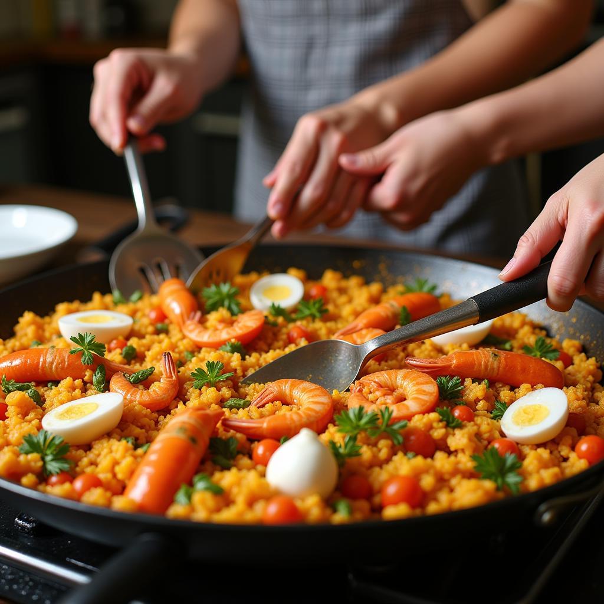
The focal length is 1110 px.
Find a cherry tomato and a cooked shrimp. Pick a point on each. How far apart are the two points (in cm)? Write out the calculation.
Cherry tomato: at (401, 491), depth ≈ 64.5 cm
Cooked shrimp: at (492, 367), depth ≈ 78.6 cm
Difference in the image plane ≈ 10.0 cm
Depth difference = 78.6 − 64.5 = 14.1 cm
Total distance = √(difference in the image plane² + depth difference²) = √(10.0² + 14.1²) = 17.3 cm
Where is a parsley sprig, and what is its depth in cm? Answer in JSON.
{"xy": [499, 469], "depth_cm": 66.6}
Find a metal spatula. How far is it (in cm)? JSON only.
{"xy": [353, 356], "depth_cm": 78.9}
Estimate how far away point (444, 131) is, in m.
0.982
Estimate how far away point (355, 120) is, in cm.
101.5
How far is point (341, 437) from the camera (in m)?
0.699
